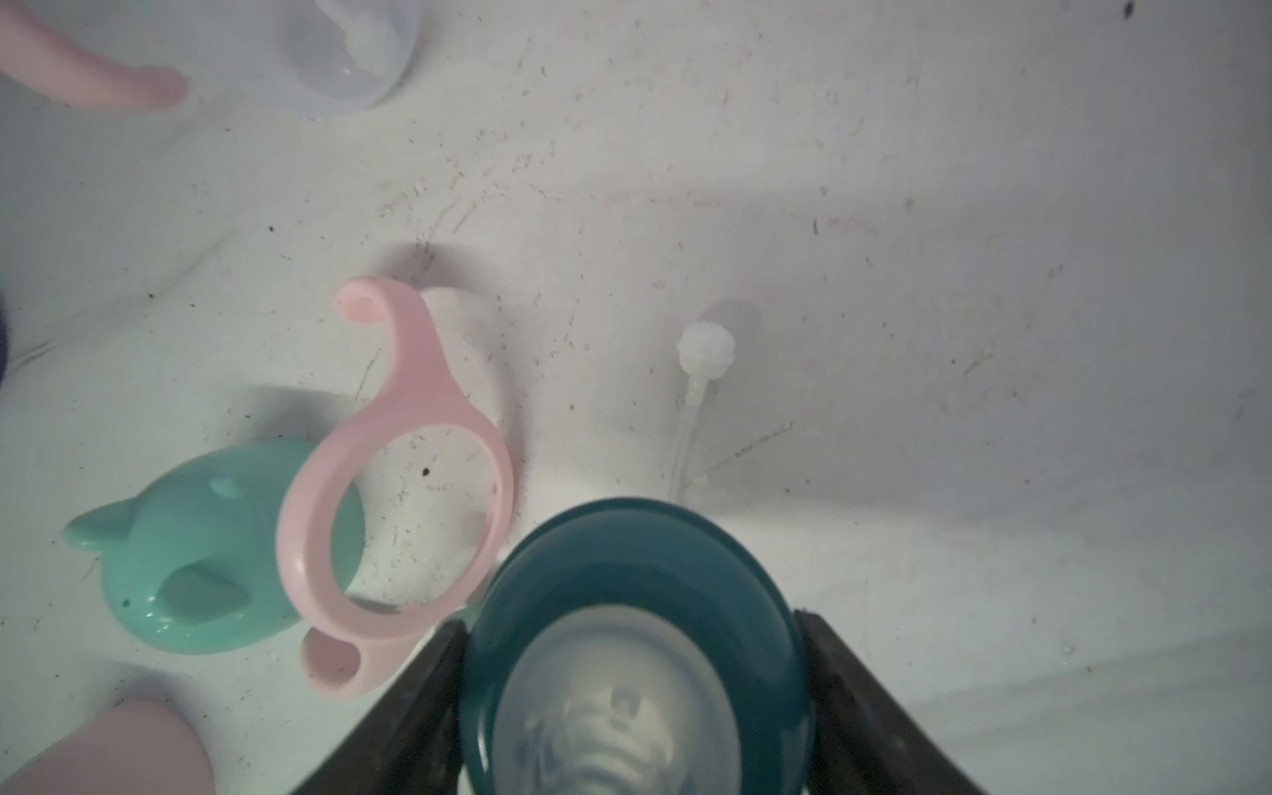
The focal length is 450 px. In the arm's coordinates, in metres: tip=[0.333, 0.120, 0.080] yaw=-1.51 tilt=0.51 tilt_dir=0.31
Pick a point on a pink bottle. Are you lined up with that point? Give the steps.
Pink bottle: pixel (134, 752)
Spot straight below the gripper: (655, 545)
Offset right in the picture ~ -0.203 m
Offset up in the picture ~ -0.082 m
Picture right, in the arm's axes = (cos(yaw), sin(yaw)) = (cos(-1.51), sin(-1.51)) = (0.061, -0.998)
Picture up, in the arm's axes = (-sin(yaw), cos(yaw)) = (0.998, 0.061)
Move = offset right * picture right + offset up * picture up = -0.203 * (0.061, -0.998) + (-0.082) * (0.998, 0.061) = (-0.094, 0.198) m
New position = tip + move = (0.333, 0.120) + (-0.094, 0.198) = (0.239, 0.318) m
Length of the move = sqrt((-0.094)**2 + 0.198**2) = 0.219 m
Lined up (within 0.02 m)? 0.219 >= 0.02, so no
